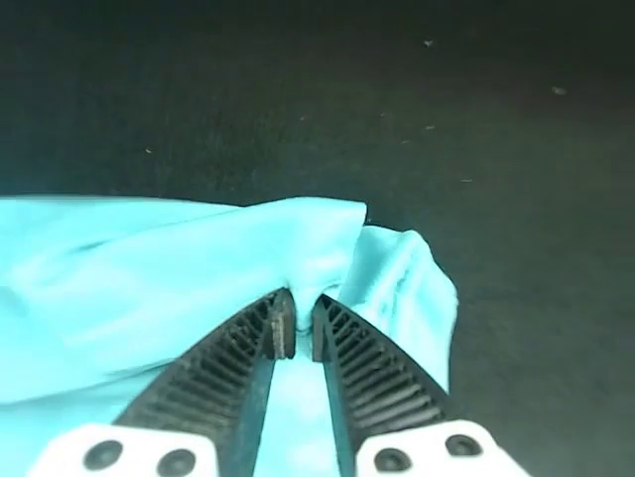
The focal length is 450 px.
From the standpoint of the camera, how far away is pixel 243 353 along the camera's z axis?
0.104 meters

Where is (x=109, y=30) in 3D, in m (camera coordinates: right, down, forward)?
(-0.088, -0.084, 0.181)

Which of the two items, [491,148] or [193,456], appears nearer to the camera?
[193,456]

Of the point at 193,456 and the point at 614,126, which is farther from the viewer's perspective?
the point at 614,126

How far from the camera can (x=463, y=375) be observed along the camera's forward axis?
7.09 inches

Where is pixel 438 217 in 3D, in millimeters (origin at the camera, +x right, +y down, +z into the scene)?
(44, -9, 179)

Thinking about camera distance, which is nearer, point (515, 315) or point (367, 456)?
point (367, 456)

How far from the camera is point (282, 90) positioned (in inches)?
7.00

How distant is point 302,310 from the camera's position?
5.46 inches

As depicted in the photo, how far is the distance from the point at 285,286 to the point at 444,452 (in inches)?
3.04

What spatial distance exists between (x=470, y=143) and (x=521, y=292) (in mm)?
63

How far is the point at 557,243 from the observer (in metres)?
0.178

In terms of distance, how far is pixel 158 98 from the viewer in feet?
0.587

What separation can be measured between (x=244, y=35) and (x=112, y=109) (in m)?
0.060

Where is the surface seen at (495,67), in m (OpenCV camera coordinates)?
(0.066, -0.067, 0.176)

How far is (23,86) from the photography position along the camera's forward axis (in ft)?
0.591

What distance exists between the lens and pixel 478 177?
6.98 inches

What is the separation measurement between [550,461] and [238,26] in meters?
0.213

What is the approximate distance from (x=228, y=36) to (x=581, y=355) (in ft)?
0.621

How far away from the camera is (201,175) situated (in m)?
0.179

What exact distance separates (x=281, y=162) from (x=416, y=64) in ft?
0.215
